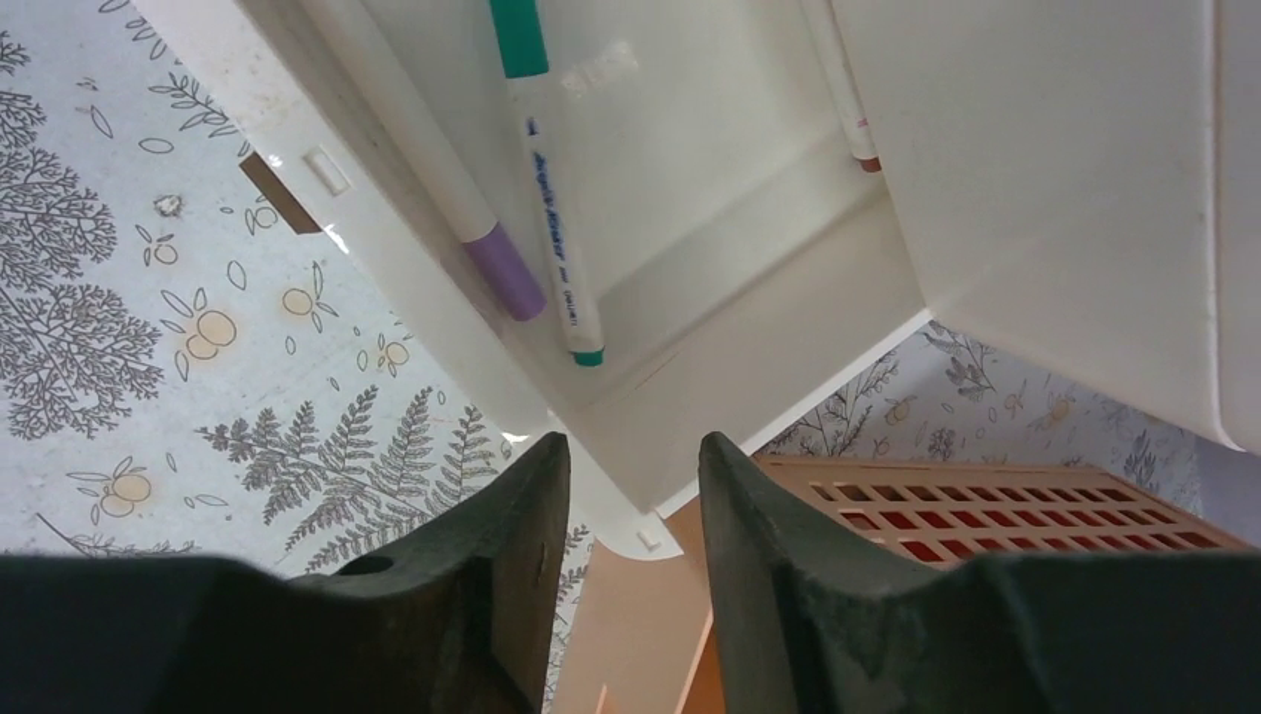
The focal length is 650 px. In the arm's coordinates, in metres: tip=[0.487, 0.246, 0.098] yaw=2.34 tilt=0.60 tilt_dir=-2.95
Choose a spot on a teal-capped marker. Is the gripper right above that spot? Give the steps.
Teal-capped marker: at (518, 30)
Where the gripper would land: (552, 335)
Gap right in the image ≈ -0.007 m
Gap up in the image ≈ 0.093 m
Image right, in the arm's axes = (cos(yaw), sin(yaw)) = (cos(2.34), sin(2.34)) = (-0.696, 0.718)
Image up, in the arm's axes = (-sin(yaw), cos(yaw)) = (-0.718, -0.696)
Move = gap right × image right + gap up × image up = -0.007 × (-0.696, 0.718) + 0.093 × (-0.718, -0.696) = (-0.062, -0.070) m
Goal = tip + move = (0.487, 0.246) + (-0.062, -0.070) = (0.425, 0.176) m
Length of the move = √((-0.062)² + (-0.070)²) = 0.094 m
Lined up (within 0.02 m)? 0.094 ≥ 0.02, so no
